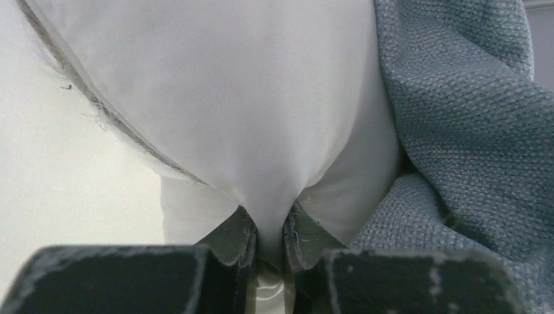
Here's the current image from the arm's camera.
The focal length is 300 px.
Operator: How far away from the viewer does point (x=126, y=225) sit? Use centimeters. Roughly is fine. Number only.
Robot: 29
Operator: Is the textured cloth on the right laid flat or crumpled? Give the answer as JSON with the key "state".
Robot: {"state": "crumpled"}
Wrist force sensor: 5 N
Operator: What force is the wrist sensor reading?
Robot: 5 N
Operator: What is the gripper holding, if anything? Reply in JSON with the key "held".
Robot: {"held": "white fabric"}
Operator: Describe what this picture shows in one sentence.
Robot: A dark gripper pinches a piece of white fabric with a seam along one edge, next to a crumpled grey-blue textured cloth on the right.
